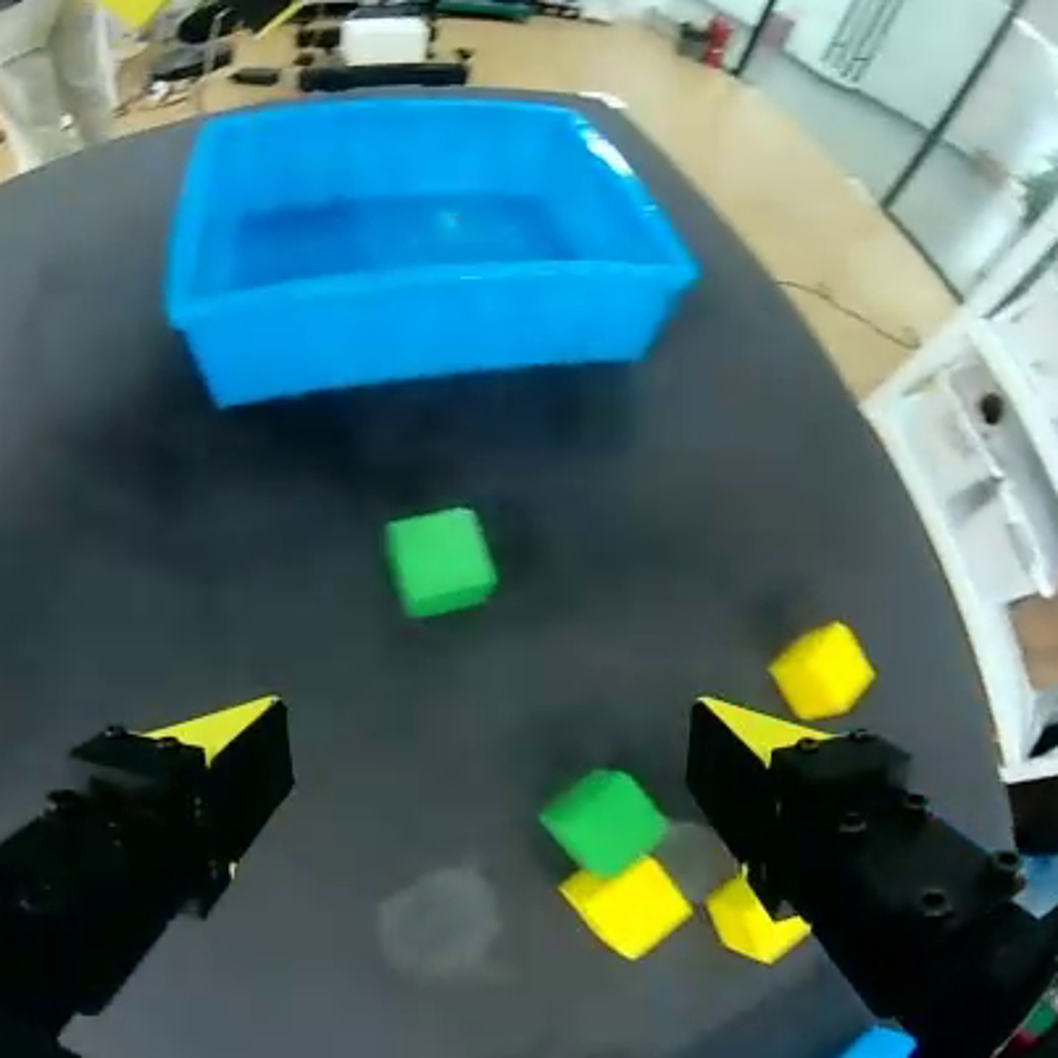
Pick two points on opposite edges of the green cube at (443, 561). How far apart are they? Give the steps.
True span ≈ 3.5 cm
Edges: (392, 577), (488, 548)
Span in pixels = √((488 − 392)² + (577 − 548)²) = 100 px
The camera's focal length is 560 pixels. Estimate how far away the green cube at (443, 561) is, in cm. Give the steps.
Distance = focal length × true span / span in pixels = 560 × 3.5 / 100 = 19.6 cm
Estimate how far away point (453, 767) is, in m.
0.189
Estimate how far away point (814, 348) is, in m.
0.324
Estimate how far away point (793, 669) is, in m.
0.218
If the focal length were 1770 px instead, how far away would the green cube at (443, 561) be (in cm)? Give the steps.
Distance = focal length × true span / span in pixels = 1770 × 3.5 / 100 = 62.0 cm
